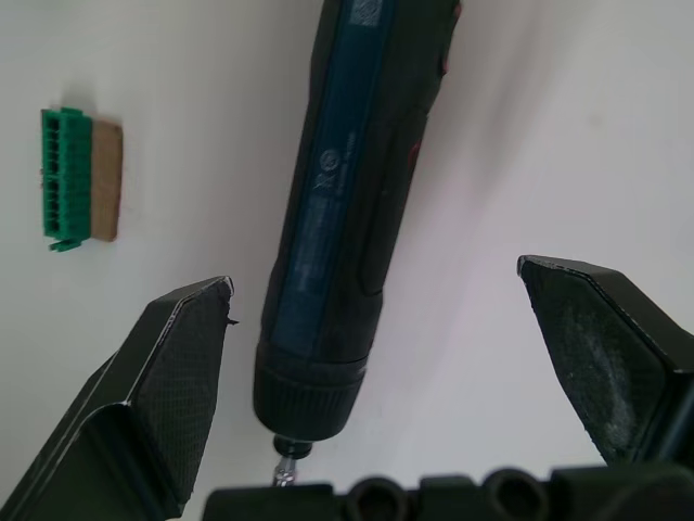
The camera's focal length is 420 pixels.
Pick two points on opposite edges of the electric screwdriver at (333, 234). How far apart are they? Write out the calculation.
Real size ≈ 3.1 cm
Opposite edges: (285, 223), (393, 248)
Apparent size = √((393 - 285)² + (248 - 223)²) = 111 px
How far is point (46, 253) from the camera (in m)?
0.155
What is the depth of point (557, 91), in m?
0.123
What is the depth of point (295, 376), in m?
0.121
